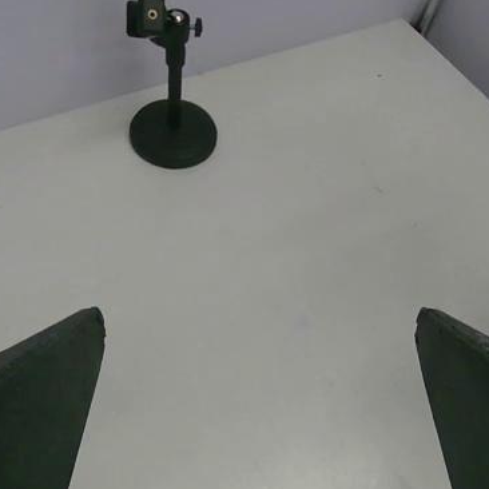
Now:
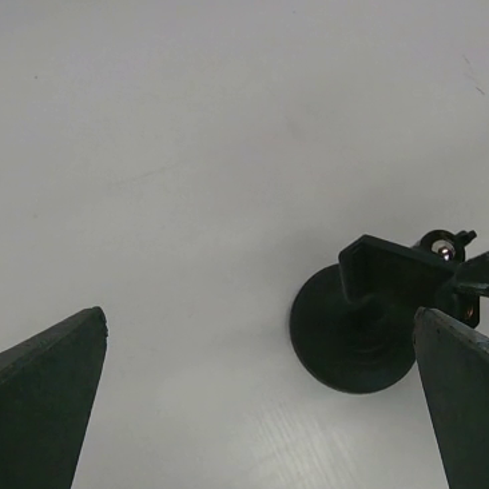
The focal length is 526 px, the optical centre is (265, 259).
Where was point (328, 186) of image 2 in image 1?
[258, 280]
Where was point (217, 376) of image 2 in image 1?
[175, 455]
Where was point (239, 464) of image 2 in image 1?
out of view
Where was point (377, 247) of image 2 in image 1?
moved
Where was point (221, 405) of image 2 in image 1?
[181, 481]
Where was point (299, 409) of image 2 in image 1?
[250, 477]
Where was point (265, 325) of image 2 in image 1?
[214, 405]
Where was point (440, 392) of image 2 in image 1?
on the gripper
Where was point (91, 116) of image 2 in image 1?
[50, 237]
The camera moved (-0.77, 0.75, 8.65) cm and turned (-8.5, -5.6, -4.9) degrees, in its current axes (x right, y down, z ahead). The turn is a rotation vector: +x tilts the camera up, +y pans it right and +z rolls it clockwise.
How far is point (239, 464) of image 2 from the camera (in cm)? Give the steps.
In image 1: out of view, so can't triangulate
Depth ≈ 39.5 cm
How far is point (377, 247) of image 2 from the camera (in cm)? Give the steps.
In image 1: it moved, so can't triangulate
Depth ≈ 27.4 cm
